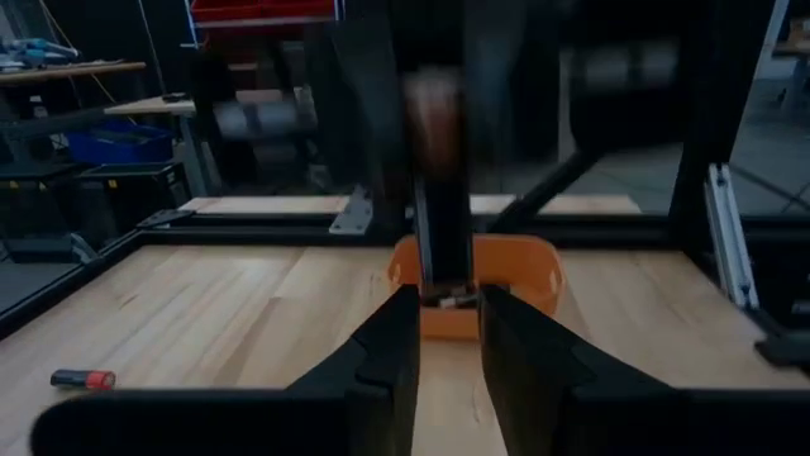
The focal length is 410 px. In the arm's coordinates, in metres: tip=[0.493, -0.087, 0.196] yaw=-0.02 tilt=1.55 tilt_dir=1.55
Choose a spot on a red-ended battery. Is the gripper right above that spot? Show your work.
Red-ended battery: at (66, 379)
Where the gripper would land: (445, 303)
Error right in the picture: about -0.298 m
Error up in the picture: about 0.177 m (measured parallel to the ground, though from here the point appears below the landing spot)
Picture right, in the arm's axes = (cos(yaw), sin(yaw)) = (cos(-0.02), sin(-0.02)) = (1.000, -0.020)
Picture up, in the arm's axes = (-sin(yaw), cos(yaw)) = (0.020, 1.000)
Move = error right * picture right + error up * picture up = -0.298 * (1.000, -0.020) + 0.177 * (0.020, 1.000) = (-0.294, 0.183) m
New position = tip + move = (0.493, -0.087) + (-0.294, 0.183) = (0.199, 0.096) m
Distance to move = sqrt((-0.294)^2 + 0.183^2) = 0.346 m
Lined up (within 0.02 m)? 0.346 >= 0.02, so no
